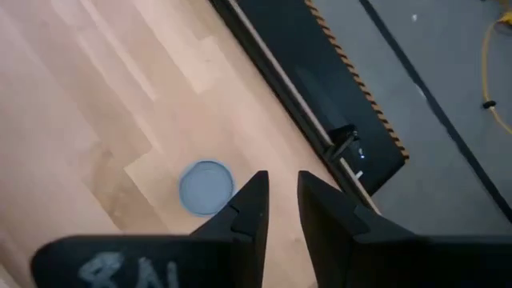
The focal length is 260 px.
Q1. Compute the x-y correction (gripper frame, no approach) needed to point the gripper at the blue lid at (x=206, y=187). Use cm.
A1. 6.7 cm left, 9.4 cm down

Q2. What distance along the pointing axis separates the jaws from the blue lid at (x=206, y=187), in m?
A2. 0.161 m

